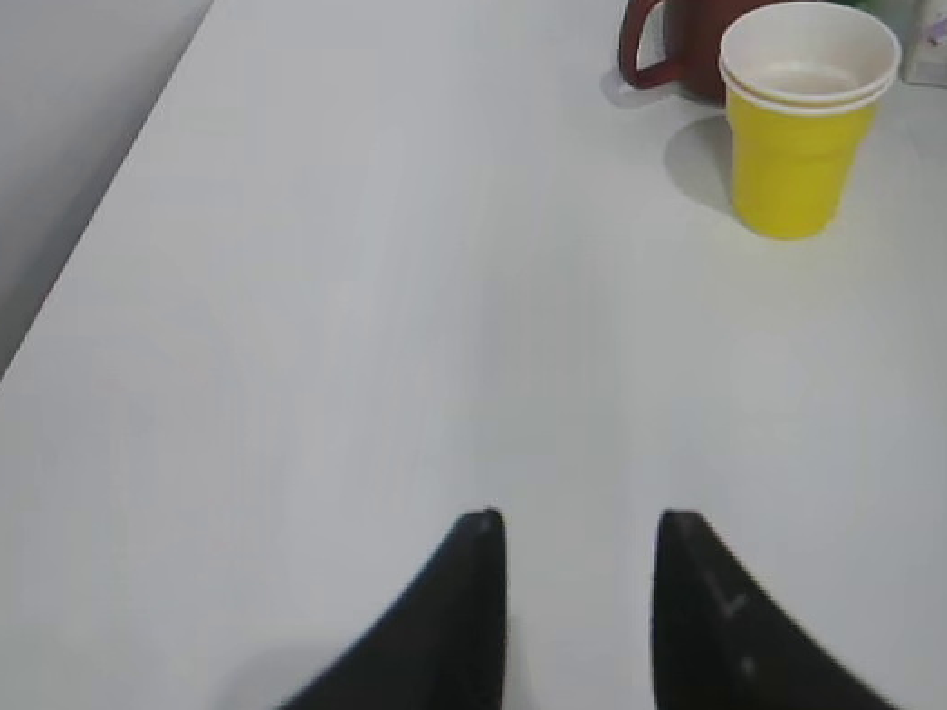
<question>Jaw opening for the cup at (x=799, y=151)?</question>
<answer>0.062 metres</answer>
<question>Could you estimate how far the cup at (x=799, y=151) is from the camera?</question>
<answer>0.367 metres</answer>
